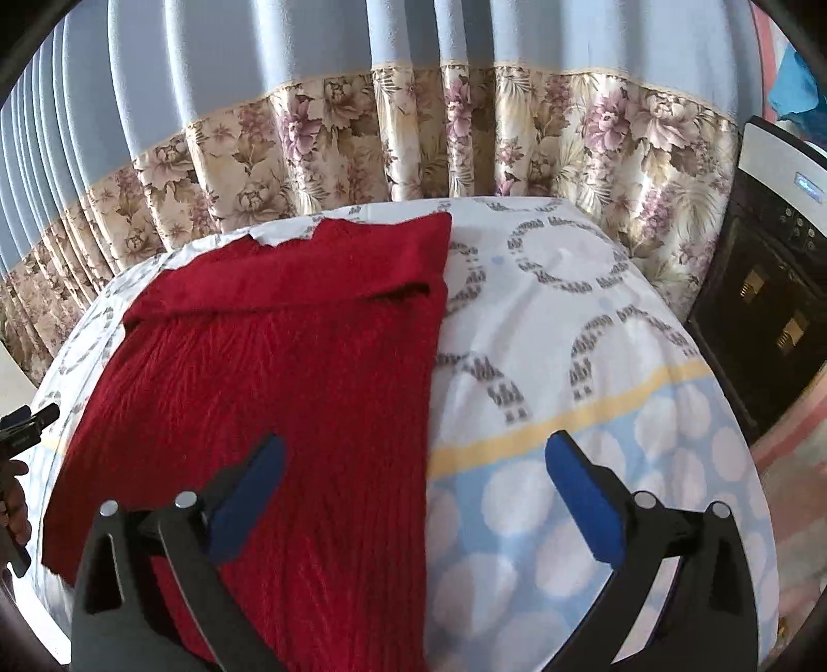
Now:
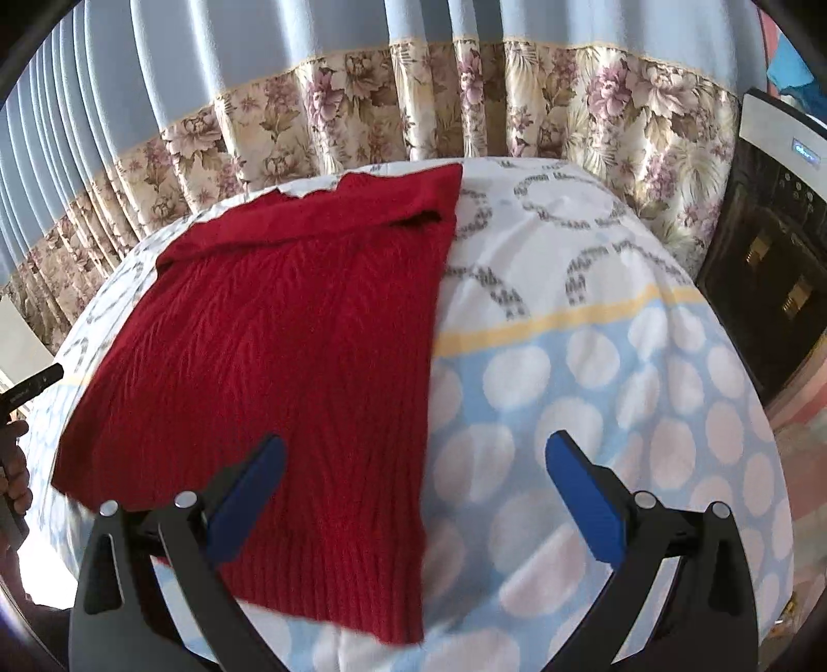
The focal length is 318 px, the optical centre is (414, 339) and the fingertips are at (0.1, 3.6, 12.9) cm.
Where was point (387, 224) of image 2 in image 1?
[370, 297]
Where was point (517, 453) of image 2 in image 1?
[518, 584]
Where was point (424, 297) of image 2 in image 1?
[415, 393]
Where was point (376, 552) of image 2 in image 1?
out of view
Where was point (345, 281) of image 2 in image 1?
[326, 365]
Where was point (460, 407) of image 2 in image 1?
[458, 534]
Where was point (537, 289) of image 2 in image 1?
[539, 381]
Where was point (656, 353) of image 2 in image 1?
[663, 452]
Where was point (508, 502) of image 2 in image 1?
[509, 626]
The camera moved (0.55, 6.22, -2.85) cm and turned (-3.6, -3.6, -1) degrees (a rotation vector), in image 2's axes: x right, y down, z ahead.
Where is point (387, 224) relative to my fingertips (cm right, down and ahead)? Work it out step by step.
Same point in image 1: (370, 297)
Lens distortion: too large to triangulate
Depth: about 31.4 cm
Right of the camera: about -2.8 cm
Down from the camera: about -12.0 cm
Offset = (right, down, depth) - fingertips = (-2.8, -12.0, 31.4) - (0.1, 3.6, 12.9) = (-2.9, -15.6, 18.5) cm
Between the fingers? no
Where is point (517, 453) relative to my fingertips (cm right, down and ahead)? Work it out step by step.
Same point in image 1: (518, 584)
Lens distortion: too large to triangulate
Depth: about 16.4 cm
Right of the camera: about 5.8 cm
Down from the camera: about 6.4 cm
Offset = (right, down, depth) - fingertips = (5.8, 6.4, 16.4) - (0.1, 3.6, 12.9) = (5.7, 2.8, 3.5) cm
Between the fingers? no
